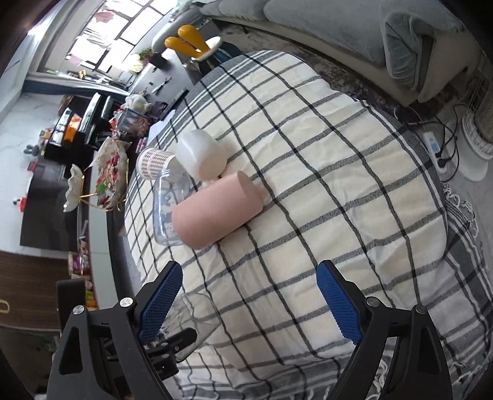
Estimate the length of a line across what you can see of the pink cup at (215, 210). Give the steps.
Real size: about 6.5 cm
Edge pixels: (202, 188), (229, 233)
Size in the image = sqrt((229 - 202)^2 + (233 - 188)^2) = 52 px
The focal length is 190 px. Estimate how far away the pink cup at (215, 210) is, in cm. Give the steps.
Distance = focal length * real size / size in the image = 190 * 6.5 / 52 = 23.8 cm
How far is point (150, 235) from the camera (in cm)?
39.0
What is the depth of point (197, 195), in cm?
23.3
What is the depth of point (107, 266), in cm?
125.5
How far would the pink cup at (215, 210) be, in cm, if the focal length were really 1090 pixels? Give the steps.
Distance = focal length * real size / size in the image = 1090 * 6.5 / 52 = 136.2 cm
